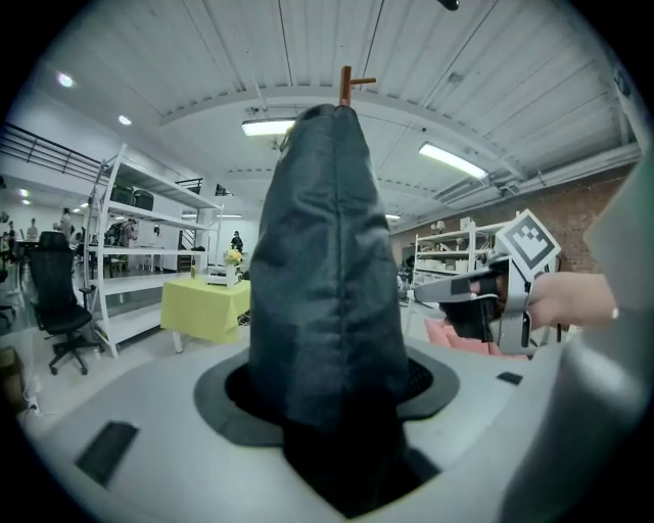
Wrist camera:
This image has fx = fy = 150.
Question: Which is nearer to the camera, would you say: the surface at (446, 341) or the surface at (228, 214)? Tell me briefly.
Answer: Pretty sure it's the surface at (446, 341).

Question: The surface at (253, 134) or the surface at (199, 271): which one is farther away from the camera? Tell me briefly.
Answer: I'd go with the surface at (199, 271).

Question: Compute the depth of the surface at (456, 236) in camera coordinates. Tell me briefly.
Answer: That's 2.8 meters.

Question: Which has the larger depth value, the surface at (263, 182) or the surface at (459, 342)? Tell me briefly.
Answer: I'd go with the surface at (263, 182).

